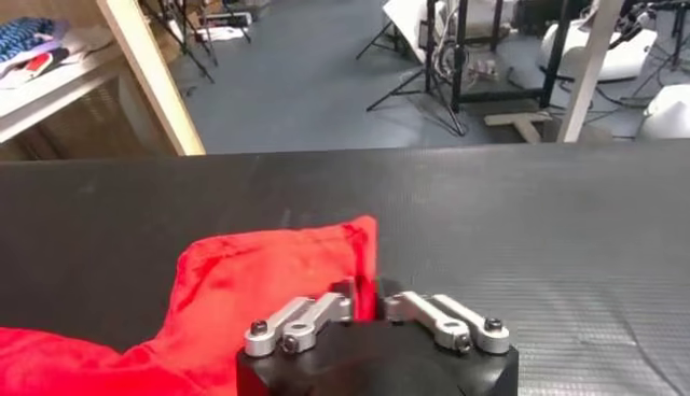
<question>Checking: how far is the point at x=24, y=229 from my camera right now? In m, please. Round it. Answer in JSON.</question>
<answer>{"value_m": 0.32}</answer>
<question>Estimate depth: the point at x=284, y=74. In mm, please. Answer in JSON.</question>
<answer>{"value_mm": 2889}</answer>
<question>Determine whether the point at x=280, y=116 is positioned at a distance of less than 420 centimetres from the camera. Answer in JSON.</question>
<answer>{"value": true}</answer>
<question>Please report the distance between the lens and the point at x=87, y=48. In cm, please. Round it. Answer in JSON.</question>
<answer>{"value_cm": 82}</answer>
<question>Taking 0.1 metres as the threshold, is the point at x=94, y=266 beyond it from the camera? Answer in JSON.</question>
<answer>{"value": true}</answer>
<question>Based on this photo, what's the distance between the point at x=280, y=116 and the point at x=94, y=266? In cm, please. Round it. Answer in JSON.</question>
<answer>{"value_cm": 215}</answer>
